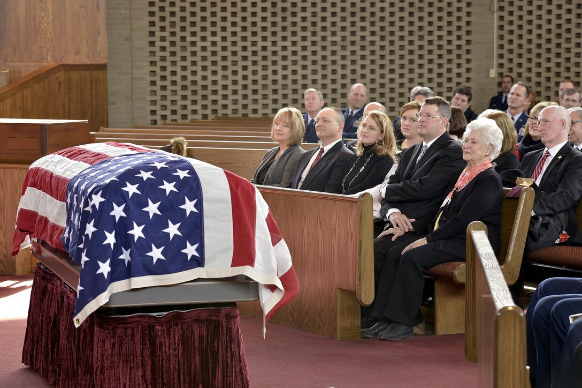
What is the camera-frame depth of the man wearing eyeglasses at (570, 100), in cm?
1470.3
